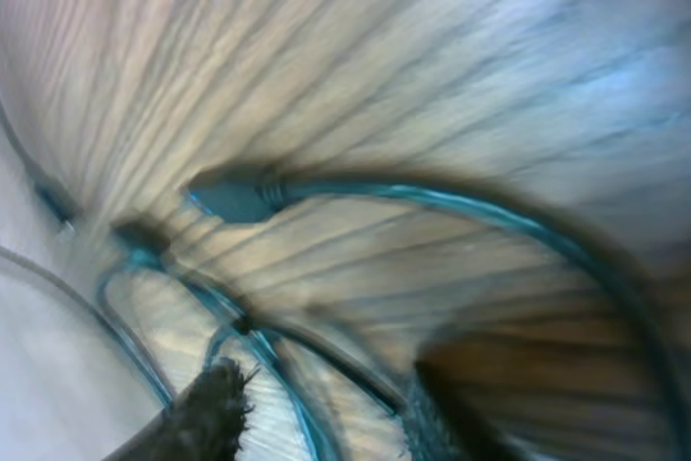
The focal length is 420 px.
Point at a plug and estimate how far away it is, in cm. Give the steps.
Position in the image: (233, 192)
Edges: (236, 168), (236, 223)
Apparent size = 223 - 168 = 55 px
Actual size ≈ 1.6 cm
Depth = focal length * actual size / apparent size = 420 * 1.6 / 55 = 12.2 cm
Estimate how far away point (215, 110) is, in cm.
11.3
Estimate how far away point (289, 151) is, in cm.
9.9
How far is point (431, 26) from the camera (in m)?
0.067
